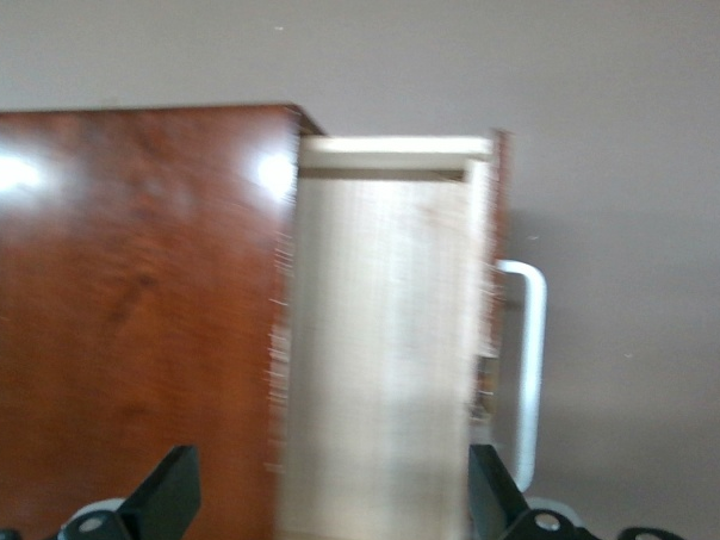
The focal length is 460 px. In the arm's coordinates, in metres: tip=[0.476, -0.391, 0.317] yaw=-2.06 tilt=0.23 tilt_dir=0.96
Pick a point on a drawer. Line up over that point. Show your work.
Drawer: at (380, 359)
Where the gripper would land: (390, 361)
Error right in the image ≈ -0.007 m
Error up in the image ≈ 0.002 m
Image right, in the arm's axes = (cos(yaw), sin(yaw)) = (cos(-2.06), sin(-2.06)) = (-0.470, -0.883)
Image up, in the arm's axes = (-sin(yaw), cos(yaw)) = (0.883, -0.470)
Move = error right × image right + error up × image up = -0.007 × (-0.470, -0.883) + 0.002 × (0.883, -0.470) = (0.005, 0.005) m
New position = tip + move = (0.476, -0.391) + (0.005, 0.005) = (0.481, -0.386) m
Distance to move = √(0.005² + 0.005²) = 0.007 m
Lined up before moving (within 0.02 m)? 0.007 < 0.02, so yes
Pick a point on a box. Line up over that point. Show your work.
Box: at (131, 323)
Where the gripper would land: (390, 361)
Error right in the image ≈ -0.168 m
Error up in the image ≈ 0.034 m
Image right, in the arm's axes = (cos(yaw), sin(yaw)) = (cos(-2.06), sin(-2.06)) = (-0.470, -0.883)
Image up, in the arm's axes = (-sin(yaw), cos(yaw)) = (0.883, -0.470)
Move = error right × image right + error up × image up = -0.168 × (-0.470, -0.883) + 0.034 × (0.883, -0.470) = (0.109, 0.132) m
New position = tip + move = (0.476, -0.391) + (0.109, 0.132) = (0.585, -0.259) m
Distance to move = √(0.109² + 0.132²) = 0.171 m
Lined up before moving (within 0.02 m)? 0.171 ≥ 0.02, so no
